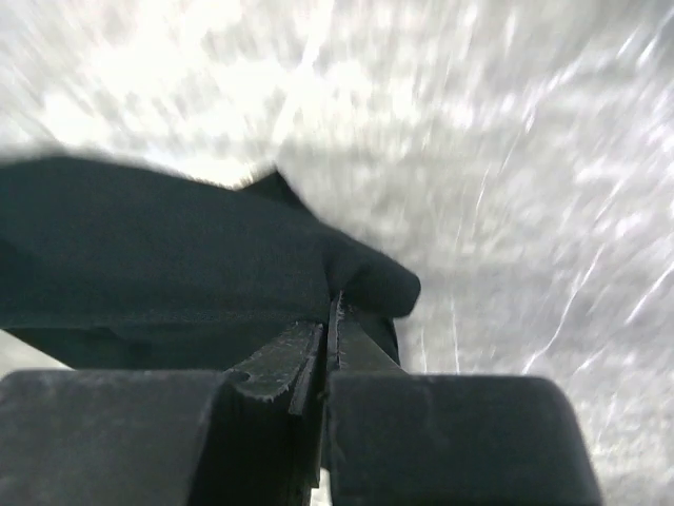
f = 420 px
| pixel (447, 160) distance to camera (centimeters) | 28.1 |
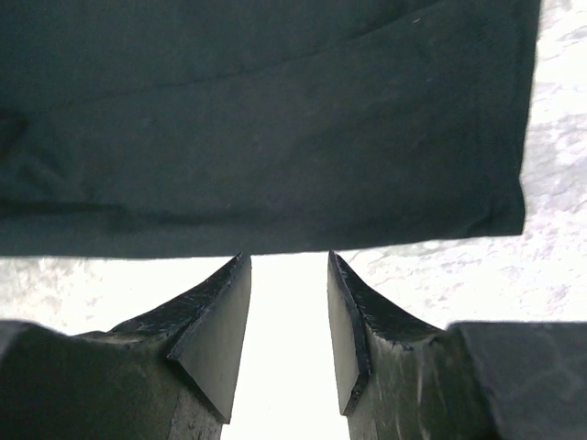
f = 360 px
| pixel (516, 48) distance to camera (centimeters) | 20.2 |
